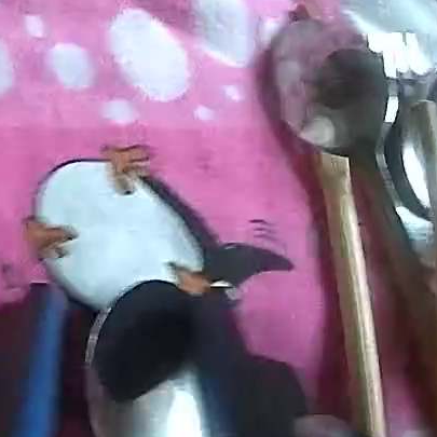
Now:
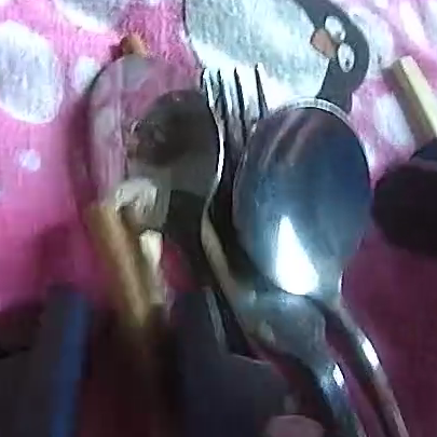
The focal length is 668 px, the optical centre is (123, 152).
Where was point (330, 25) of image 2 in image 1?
out of view
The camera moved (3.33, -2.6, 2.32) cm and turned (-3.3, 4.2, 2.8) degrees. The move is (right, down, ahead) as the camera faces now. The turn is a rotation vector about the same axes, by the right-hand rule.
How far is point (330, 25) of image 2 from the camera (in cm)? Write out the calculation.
Match in image 1: out of view, so can't triangulate
Depth by eye ≈ 16.8 cm
